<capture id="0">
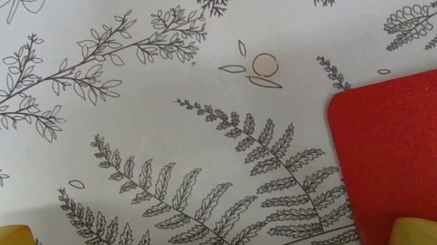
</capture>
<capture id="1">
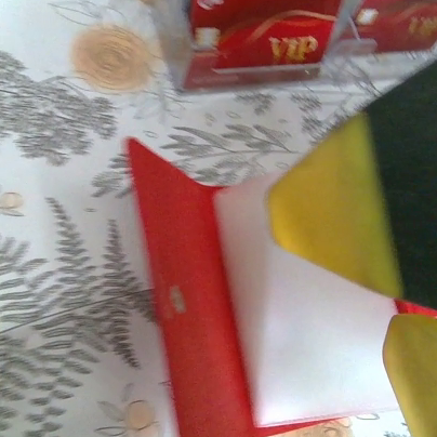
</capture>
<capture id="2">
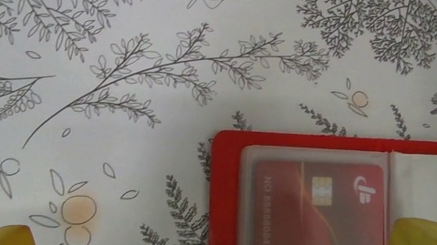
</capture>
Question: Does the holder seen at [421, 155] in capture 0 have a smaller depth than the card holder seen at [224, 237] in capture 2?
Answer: yes

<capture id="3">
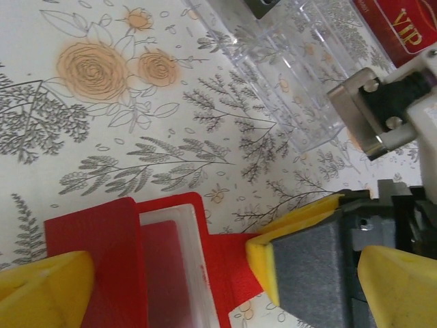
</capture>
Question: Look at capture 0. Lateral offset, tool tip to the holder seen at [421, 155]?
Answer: right 57 millimetres

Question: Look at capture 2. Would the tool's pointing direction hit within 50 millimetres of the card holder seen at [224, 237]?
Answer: yes

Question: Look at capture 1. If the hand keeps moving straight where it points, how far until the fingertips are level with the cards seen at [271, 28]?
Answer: approximately 158 millimetres

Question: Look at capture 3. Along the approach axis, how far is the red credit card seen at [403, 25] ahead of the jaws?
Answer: approximately 161 millimetres

